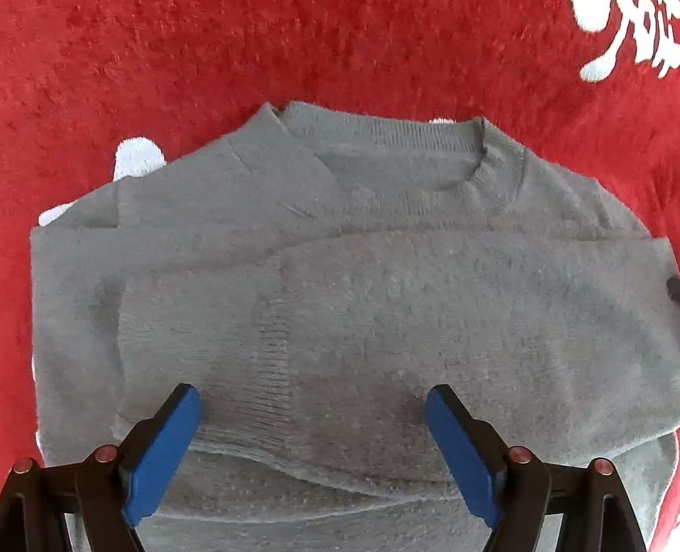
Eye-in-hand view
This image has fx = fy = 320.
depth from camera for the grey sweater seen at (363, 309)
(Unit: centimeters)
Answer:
Around 13.0 cm.
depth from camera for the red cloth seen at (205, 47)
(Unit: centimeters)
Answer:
Around 11.8 cm.
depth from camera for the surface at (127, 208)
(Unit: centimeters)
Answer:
Around 14.5 cm.
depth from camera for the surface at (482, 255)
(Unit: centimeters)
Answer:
Around 14.6 cm.
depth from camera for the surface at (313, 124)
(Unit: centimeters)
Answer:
Around 16.2 cm.
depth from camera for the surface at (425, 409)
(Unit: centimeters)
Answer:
Around 11.5 cm.
